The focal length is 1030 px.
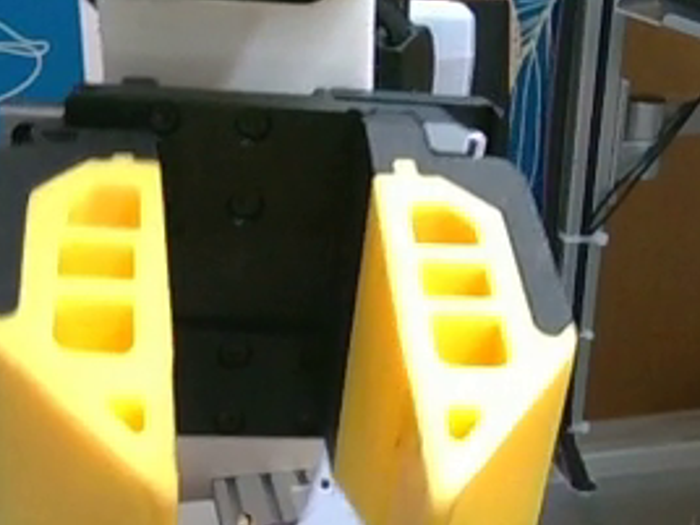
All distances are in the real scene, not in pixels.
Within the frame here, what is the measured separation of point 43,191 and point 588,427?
0.847 metres

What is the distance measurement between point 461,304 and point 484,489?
3.0 centimetres

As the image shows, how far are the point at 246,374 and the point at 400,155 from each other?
5.3 cm

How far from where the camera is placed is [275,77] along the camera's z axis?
0.188 meters

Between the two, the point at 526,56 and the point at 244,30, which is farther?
the point at 526,56

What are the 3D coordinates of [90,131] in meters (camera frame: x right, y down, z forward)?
(-0.044, -0.022, 0.171)

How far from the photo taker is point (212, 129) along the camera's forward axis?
178 mm

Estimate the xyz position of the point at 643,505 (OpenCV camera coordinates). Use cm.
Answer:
(23.1, 19.3, 84.1)

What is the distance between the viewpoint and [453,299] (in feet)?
0.491

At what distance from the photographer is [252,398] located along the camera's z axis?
7.76 inches

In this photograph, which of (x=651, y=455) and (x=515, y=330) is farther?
(x=651, y=455)

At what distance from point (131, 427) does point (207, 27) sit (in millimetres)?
84

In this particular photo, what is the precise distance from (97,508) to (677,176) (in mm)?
1036

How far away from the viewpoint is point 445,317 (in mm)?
146

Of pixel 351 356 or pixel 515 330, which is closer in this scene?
pixel 515 330

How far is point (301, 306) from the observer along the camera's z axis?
0.195 meters

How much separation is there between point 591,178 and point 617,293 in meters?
0.340

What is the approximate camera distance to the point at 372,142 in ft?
0.576

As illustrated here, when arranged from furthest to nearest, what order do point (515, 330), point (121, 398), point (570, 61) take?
point (570, 61), point (515, 330), point (121, 398)

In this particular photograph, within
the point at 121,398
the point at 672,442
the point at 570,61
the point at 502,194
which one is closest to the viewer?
the point at 121,398

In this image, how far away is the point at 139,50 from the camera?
0.183m

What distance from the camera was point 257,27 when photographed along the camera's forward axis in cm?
18.3

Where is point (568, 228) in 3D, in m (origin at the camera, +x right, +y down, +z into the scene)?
(0.166, -0.026, 0.817)
